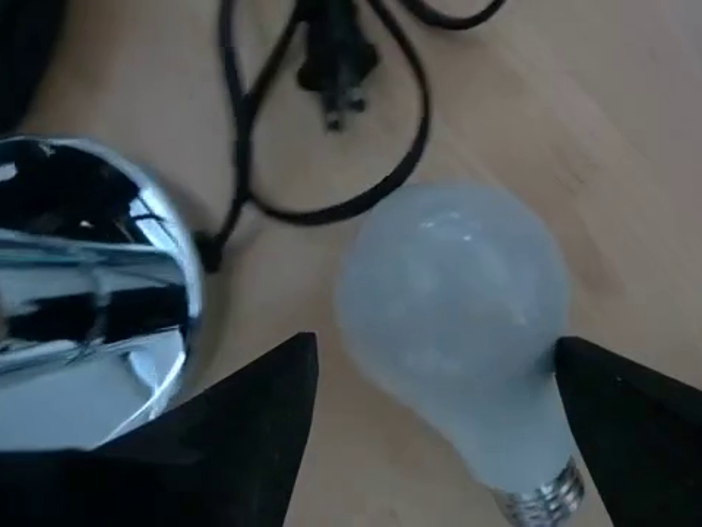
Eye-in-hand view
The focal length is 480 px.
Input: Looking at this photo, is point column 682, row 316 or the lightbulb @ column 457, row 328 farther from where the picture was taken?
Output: point column 682, row 316
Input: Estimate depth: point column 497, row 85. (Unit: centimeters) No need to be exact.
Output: 15
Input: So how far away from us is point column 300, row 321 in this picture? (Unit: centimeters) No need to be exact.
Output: 15
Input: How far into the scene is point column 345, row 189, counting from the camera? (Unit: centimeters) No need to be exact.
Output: 15
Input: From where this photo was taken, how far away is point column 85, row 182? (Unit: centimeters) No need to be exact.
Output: 16
